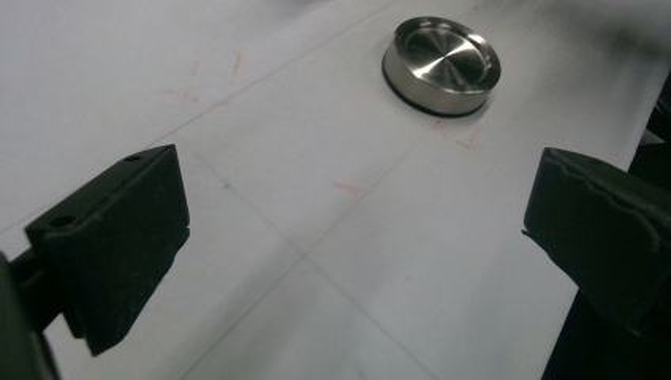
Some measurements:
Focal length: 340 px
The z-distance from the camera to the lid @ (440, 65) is 8 inches.
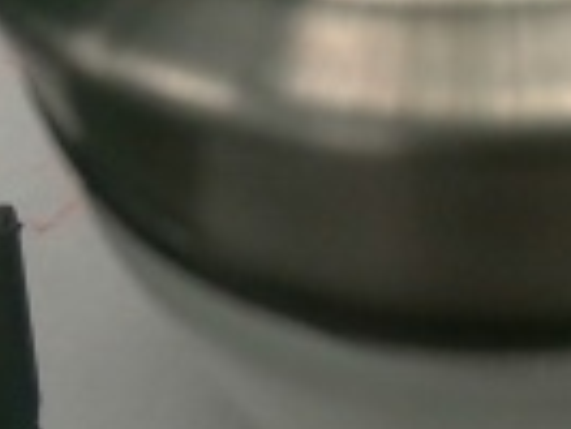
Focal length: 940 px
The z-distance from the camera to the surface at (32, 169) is 7 inches.
